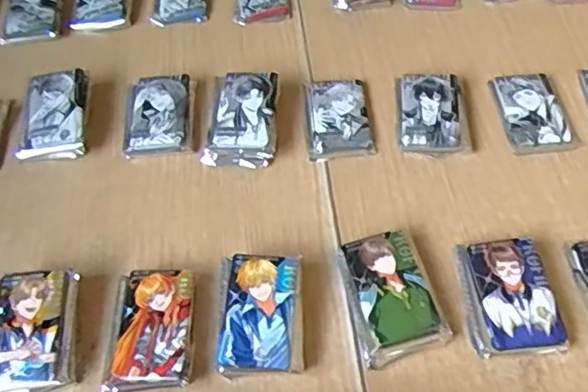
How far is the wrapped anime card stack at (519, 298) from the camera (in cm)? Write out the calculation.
Opposite edges: (502, 239), (520, 354)
Actual size ≈ 9.1 cm
Apparent size = √((520 - 502)² + (354 - 239)²) = 116 px
Focal length ≈ 600 px
Distance from the camera = focal length × actual size / apparent size = 600 × 9.1 / 116 = 47.1 cm
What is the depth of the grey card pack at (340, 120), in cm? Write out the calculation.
Opposite edges: (339, 79), (339, 157)
Actual size ≈ 7.6 cm
Apparent size = 157 - 79 = 78 px
Distance from the camera = focal length × actual size / apparent size = 600 × 7.6 / 78 = 58.5 cm
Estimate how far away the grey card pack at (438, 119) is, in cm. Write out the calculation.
Opposite edges: (433, 74), (433, 155)
Actual size ≈ 7.9 cm
Apparent size = 155 - 74 = 81 px
Distance from the camera = focal length × actual size / apparent size = 600 × 7.9 / 81 = 58.5 cm
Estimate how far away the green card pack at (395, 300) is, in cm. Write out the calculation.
Opposite edges: (364, 237), (411, 354)
Actual size ≈ 9.9 cm
Apparent size = √((411 - 364)² + (354 - 237)²) = 126 px
Distance from the camera = focal length × actual size / apparent size = 600 × 9.9 / 126 = 47.1 cm
